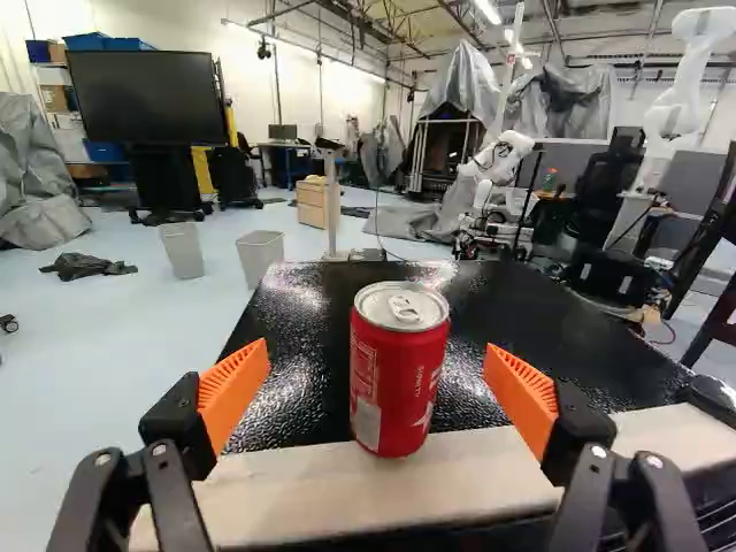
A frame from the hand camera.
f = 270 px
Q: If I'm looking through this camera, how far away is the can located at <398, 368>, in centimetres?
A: 14.8cm
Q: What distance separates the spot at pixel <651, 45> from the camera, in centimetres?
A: 528.9cm
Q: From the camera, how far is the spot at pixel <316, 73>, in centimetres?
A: 645.7cm
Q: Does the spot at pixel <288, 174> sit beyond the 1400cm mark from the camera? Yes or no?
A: no
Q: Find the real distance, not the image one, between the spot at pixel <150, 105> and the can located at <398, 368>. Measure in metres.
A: 4.035m
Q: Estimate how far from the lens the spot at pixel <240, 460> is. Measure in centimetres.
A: 18.0cm
